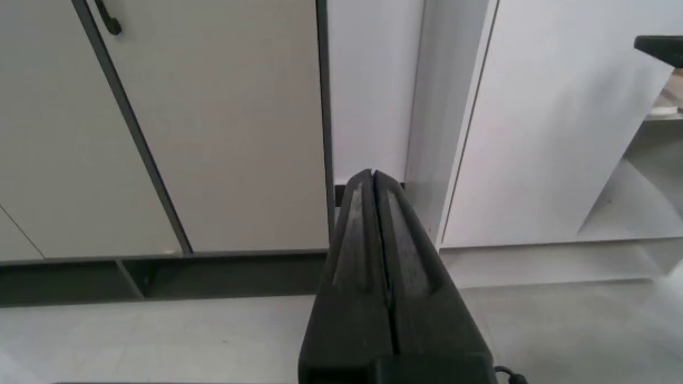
**depth of point 625,322
A rough figure will do.**
0.63 meters

**depth of point 242,70
A rough figure will do.**
0.41 meters

**depth of point 495,258
A rough figure will do.**
0.69 meters

**depth of point 290,50
A rough figure will do.**
0.40 meters

**depth of point 58,124
A rough figure will do.**
0.44 meters

**depth of point 450,85
A rough figure will do.**
0.49 meters

